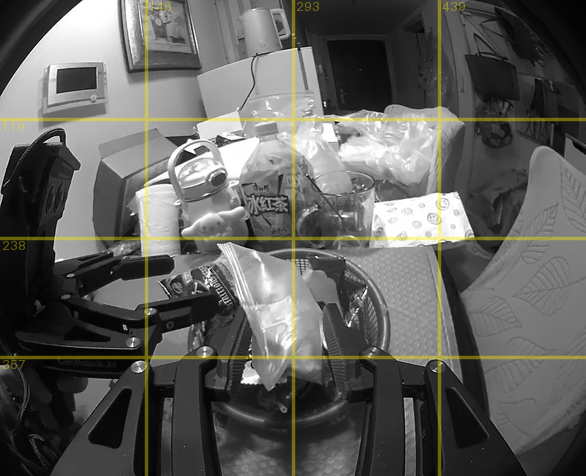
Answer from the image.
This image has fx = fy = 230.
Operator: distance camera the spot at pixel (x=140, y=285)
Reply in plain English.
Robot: The spot at pixel (x=140, y=285) appears at a camera distance of 33.1 cm.
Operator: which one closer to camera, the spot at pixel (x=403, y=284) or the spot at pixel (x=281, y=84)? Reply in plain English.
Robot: Comparing the spot at pixel (x=403, y=284) with the spot at pixel (x=281, y=84), the nearer to the camera is the spot at pixel (x=403, y=284).
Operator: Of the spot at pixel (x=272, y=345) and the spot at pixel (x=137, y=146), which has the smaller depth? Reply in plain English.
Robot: Comparing the spot at pixel (x=272, y=345) with the spot at pixel (x=137, y=146), the nearer to the camera is the spot at pixel (x=272, y=345).
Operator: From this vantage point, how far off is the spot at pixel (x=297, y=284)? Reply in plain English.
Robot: The spot at pixel (x=297, y=284) has a depth from the camera of 13.4 cm.
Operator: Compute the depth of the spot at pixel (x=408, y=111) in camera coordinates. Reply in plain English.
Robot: The distance from the camera to the spot at pixel (x=408, y=111) is 51.0 cm.
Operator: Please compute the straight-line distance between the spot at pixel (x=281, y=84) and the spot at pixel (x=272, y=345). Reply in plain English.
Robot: Taking depth into account, the spot at pixel (x=281, y=84) and the spot at pixel (x=272, y=345) are 93.5 cm apart.
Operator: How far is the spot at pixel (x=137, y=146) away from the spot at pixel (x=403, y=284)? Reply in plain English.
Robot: Measured point to point, the spot at pixel (x=137, y=146) and the spot at pixel (x=403, y=284) are 61.0 cm apart.
